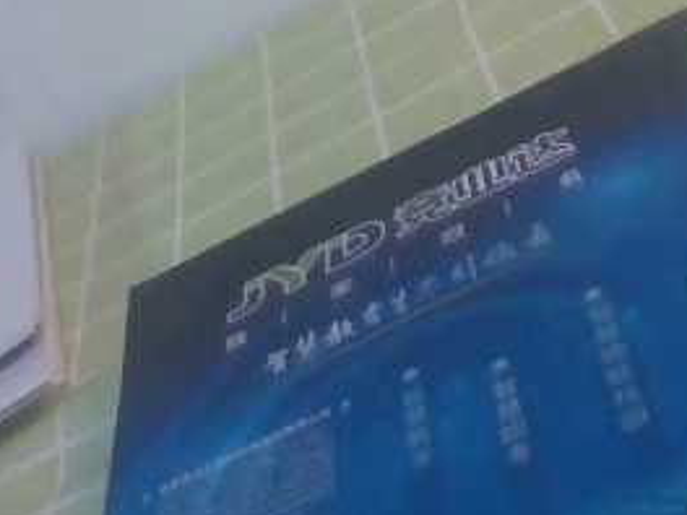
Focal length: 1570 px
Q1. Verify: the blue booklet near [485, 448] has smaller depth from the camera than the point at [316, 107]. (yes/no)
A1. Yes

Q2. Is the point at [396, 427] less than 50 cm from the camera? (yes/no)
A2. Yes

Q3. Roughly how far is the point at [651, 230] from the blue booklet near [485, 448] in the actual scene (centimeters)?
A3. 7.7 cm

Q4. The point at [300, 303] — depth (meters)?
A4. 0.478 m

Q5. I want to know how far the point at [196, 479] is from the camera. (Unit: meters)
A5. 0.435 m

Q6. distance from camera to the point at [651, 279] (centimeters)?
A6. 39.9 cm

